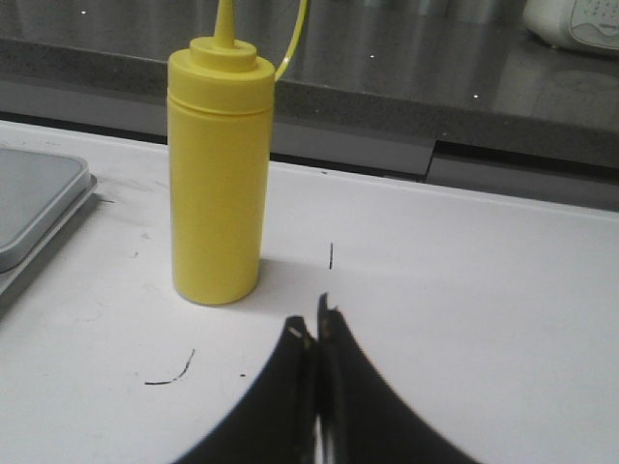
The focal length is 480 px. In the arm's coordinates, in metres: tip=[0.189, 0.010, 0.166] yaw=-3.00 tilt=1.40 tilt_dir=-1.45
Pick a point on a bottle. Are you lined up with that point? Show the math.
Bottle: pixel (220, 82)
Spot straight below the gripper: below the image
Error right in the image ≈ -0.051 m
Error up in the image ≈ 0.169 m
Image right, in the arm's axes = (cos(yaw), sin(yaw)) = (cos(-3.00), sin(-3.00)) = (-0.990, -0.141)
Image up, in the arm's axes = (-sin(yaw), cos(yaw)) = (0.141, -0.990)
Move = error right * image right + error up * image up = -0.051 * (-0.990, -0.141) + 0.169 * (0.141, -0.990) = (0.074, -0.160) m
New position = tip + move = (0.189, 0.010) + (0.074, -0.160) = (0.263, -0.150) m
Distance to move = sqrt(0.074^2 + (-0.160)^2) = 0.176 m
Lined up (within 0.02 m)? 0.176 >= 0.02, so no
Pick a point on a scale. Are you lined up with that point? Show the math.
Scale: pixel (44, 188)
Spot straight below the gripper: below the image
Error right in the image ≈ -0.199 m
Error up in the image ≈ 0.247 m
Image right, in the arm's axes = (cos(yaw), sin(yaw)) = (cos(-3.00), sin(-3.00)) = (-0.990, -0.141)
Image up, in the arm's axes = (-sin(yaw), cos(yaw)) = (0.141, -0.990)
Move = error right * image right + error up * image up = -0.199 * (-0.990, -0.141) + 0.247 * (0.141, -0.990) = (0.232, -0.216) m
New position = tip + move = (0.189, 0.010) + (0.232, -0.216) = (0.421, -0.206) m
Distance to move = sqrt(0.232^2 + (-0.216)^2) = 0.317 m
Lined up (within 0.02 m)? 0.317 >= 0.02, so no
